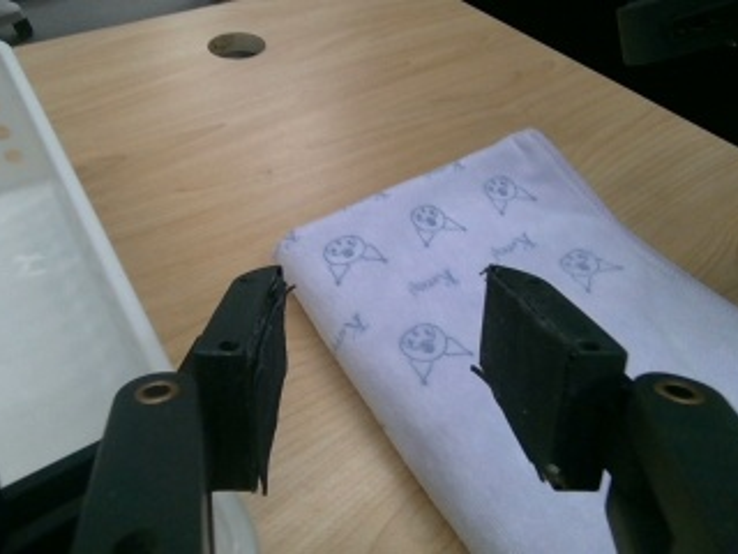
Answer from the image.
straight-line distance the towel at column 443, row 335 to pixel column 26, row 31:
1903 mm
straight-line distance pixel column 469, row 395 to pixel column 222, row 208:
180 mm
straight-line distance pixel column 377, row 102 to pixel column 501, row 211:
159 mm
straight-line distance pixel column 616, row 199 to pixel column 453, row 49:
210 mm
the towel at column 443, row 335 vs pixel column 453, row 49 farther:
Pixel column 453, row 49
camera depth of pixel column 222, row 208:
293 mm
